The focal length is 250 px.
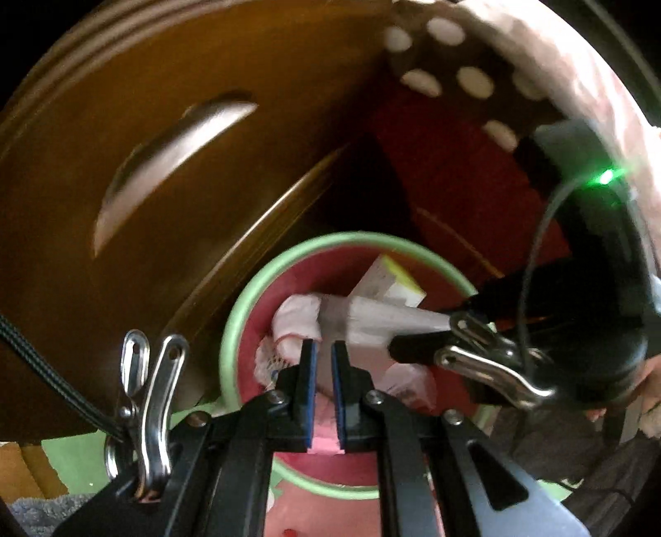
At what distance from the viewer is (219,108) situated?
80 mm

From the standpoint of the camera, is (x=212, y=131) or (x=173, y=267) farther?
(x=173, y=267)

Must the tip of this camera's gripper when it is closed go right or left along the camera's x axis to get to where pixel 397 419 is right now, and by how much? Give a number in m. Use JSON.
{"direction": "right", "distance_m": 0.024}

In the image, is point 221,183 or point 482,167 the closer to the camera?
point 221,183

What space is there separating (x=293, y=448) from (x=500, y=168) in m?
0.266

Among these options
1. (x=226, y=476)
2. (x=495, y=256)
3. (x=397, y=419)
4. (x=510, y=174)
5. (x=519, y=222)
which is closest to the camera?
(x=226, y=476)

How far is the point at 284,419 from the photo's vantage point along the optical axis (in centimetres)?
7.3

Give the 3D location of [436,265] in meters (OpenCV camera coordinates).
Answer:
(0.115, -0.015, 0.233)

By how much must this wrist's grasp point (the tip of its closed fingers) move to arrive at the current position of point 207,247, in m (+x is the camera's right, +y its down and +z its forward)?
(-0.066, -0.054, 0.007)

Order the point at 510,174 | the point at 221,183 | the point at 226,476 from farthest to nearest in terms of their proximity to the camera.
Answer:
the point at 510,174 → the point at 221,183 → the point at 226,476

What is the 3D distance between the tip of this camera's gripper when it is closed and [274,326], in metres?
0.101

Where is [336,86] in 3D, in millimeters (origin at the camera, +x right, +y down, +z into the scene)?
(10, -127, 129)

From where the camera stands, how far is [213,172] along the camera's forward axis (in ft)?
0.341

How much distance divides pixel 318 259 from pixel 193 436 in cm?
17.9

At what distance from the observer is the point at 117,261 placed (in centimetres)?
8.2

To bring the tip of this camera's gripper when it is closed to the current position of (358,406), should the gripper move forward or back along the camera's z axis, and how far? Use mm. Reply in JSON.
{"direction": "back", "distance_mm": 53}

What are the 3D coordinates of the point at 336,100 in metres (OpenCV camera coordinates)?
(0.011, -0.125, 0.143)

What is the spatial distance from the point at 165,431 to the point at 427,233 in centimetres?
34.9

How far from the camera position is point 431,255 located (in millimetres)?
233

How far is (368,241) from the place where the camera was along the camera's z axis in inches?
8.94

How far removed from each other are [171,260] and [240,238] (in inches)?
2.32

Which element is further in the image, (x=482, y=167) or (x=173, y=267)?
(x=482, y=167)

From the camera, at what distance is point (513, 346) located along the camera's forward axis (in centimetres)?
7.4

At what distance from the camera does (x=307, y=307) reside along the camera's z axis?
0.760 ft

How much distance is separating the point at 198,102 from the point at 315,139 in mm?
104

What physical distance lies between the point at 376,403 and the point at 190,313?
0.466 feet

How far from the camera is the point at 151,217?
0.286 ft
